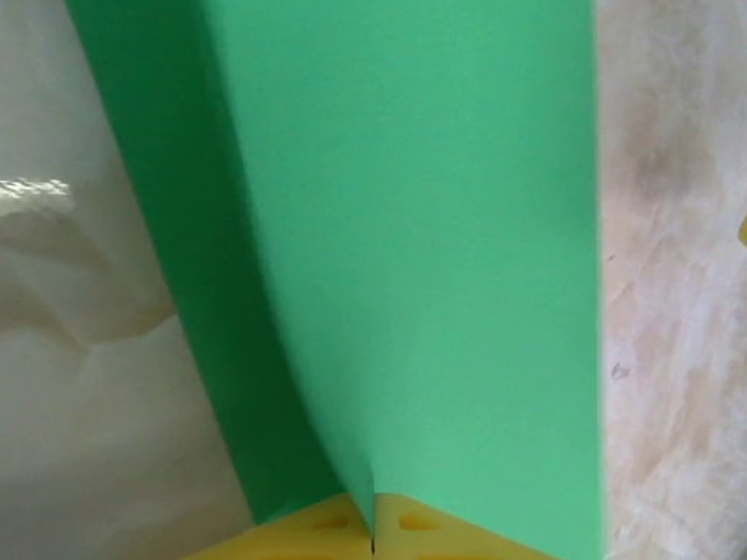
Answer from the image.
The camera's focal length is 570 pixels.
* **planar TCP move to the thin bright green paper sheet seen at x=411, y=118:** Right: 0.6 centimeters; up: 5.8 centimeters.
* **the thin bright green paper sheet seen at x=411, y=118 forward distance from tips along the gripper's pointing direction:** 4.2 centimeters.
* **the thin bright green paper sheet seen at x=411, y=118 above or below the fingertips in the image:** Above.
